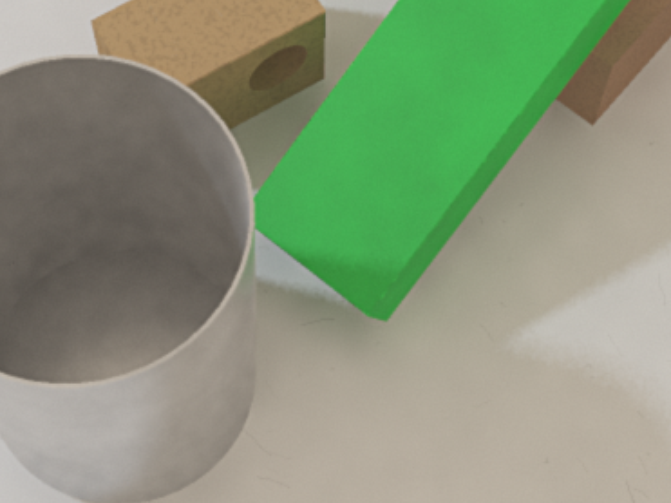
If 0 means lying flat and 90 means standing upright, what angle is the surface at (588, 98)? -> 90 deg
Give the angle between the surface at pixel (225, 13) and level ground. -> 0 deg
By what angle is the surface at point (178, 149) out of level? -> 89 deg
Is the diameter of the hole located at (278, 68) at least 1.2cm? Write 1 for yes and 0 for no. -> 1
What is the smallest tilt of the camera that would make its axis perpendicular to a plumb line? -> 67 deg
